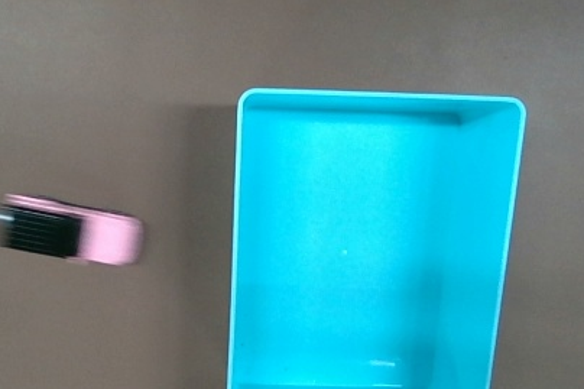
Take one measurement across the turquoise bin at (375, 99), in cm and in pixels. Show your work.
Real size ~ 25.4 cm
Opposite edges: (231, 265), (504, 274)
Size in pixels = sqrt((504 - 231)**2 + (274 - 265)**2) = 273 px
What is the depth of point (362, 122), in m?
0.558
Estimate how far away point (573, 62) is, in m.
0.549
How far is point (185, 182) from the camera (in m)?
0.568
